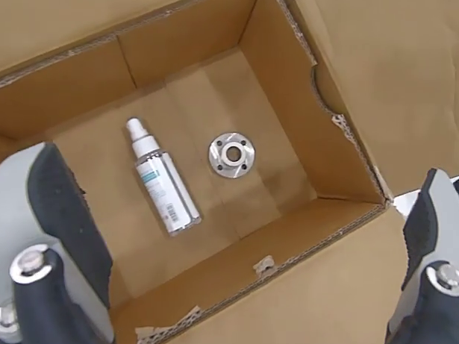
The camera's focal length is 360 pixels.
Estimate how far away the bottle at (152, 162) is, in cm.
39.5
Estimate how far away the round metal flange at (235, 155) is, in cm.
42.3
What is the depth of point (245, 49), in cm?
42.5
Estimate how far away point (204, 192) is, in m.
0.416
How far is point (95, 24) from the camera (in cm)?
25.4
